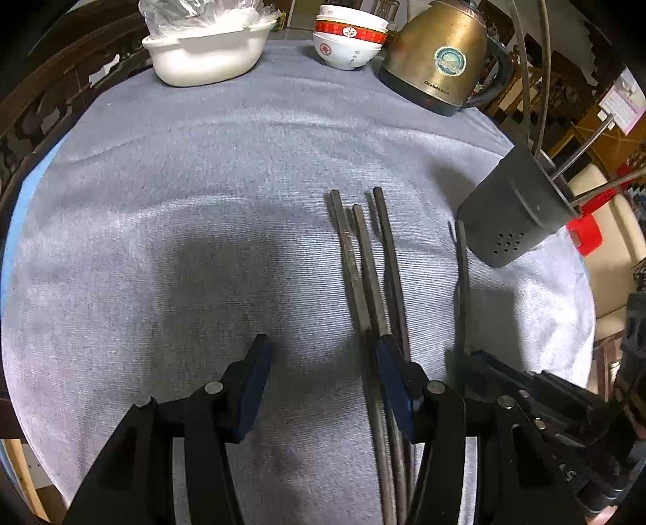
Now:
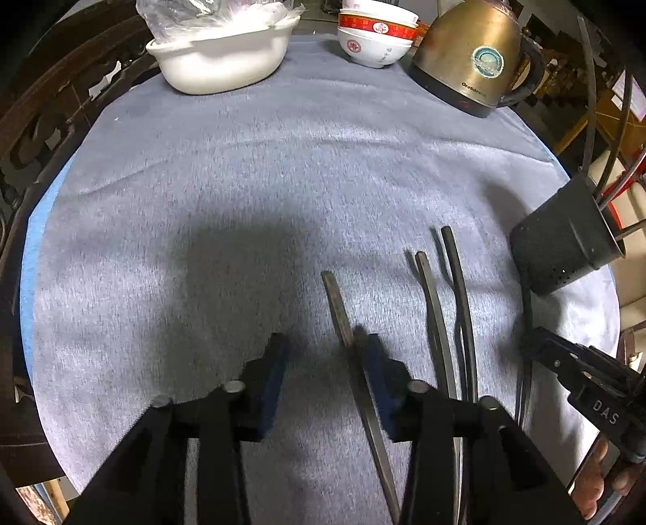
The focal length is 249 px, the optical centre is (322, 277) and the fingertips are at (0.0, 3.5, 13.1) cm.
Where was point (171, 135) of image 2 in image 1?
[152, 117]
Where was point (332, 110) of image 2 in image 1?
[293, 100]
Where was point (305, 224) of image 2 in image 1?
[246, 184]
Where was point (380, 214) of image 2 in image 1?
[315, 179]
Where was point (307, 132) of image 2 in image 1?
[264, 116]
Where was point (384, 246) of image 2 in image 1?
[316, 203]
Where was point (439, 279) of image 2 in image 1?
[371, 235]
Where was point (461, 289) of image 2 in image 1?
[389, 242]
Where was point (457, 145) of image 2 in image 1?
[409, 132]
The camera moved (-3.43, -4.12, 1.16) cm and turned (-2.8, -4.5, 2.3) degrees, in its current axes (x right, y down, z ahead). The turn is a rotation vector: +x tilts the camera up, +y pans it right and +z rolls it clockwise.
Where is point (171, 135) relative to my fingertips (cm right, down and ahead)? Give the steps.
Same point in image 1: (152, 117)
Lens distortion: too large to triangulate
Depth by eye ≈ 17.3 cm
Right of the camera ≈ -14.1 cm
Down from the camera ≈ -13.3 cm
From the fingertips = (right, down, depth) − fingertips = (-14.1, -13.3, 17.3) − (0.0, 3.5, 13.1) = (-14.1, -16.8, 4.2) cm
Would the fingertips close on that exact spot? no
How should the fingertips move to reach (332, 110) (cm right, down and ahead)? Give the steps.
Same point in image 1: (293, 100)
Lens distortion: too large to triangulate
Depth by eye ≈ 20.7 cm
Right of the camera ≈ 1.0 cm
Down from the camera ≈ -16.7 cm
From the fingertips = (right, down, depth) − fingertips = (1.0, -16.7, 20.7) − (0.0, 3.5, 13.1) = (1.0, -20.2, 7.6) cm
Would the fingertips close on that exact spot? no
